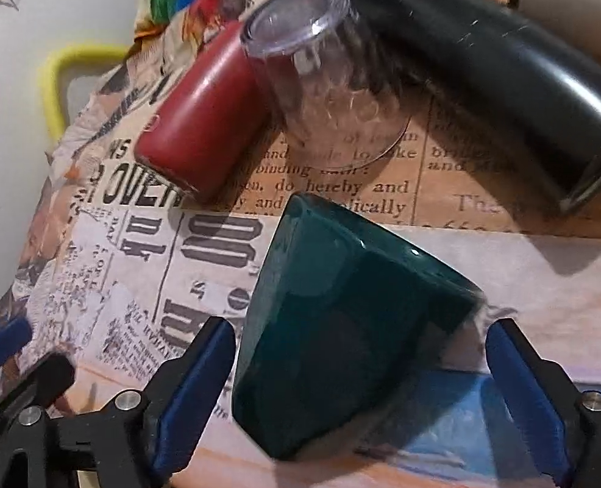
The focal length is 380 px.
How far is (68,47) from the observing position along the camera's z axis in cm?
103.6

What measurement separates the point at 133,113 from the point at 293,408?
0.350 meters

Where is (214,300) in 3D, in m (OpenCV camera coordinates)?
(-0.048, 0.031, 0.206)

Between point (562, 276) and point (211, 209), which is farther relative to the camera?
point (211, 209)

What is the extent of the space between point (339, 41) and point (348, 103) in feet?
0.105

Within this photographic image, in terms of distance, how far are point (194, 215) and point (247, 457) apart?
149 mm

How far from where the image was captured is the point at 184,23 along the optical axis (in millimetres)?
511

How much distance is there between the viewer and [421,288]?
0.312ft

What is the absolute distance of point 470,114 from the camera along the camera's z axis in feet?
0.470

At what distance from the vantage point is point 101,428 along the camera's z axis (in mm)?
69

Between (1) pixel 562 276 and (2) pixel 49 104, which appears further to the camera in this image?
(2) pixel 49 104

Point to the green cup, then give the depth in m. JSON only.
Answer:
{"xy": [350, 330], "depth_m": 0.099}

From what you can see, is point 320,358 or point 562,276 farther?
point 562,276

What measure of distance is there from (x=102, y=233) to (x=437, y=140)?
0.877 feet

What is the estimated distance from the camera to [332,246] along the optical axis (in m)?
0.095

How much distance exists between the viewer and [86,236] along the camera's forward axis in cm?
30.1

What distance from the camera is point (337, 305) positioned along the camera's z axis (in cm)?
9.6

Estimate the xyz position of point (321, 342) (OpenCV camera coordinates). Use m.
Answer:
(0.005, 0.027, 0.102)
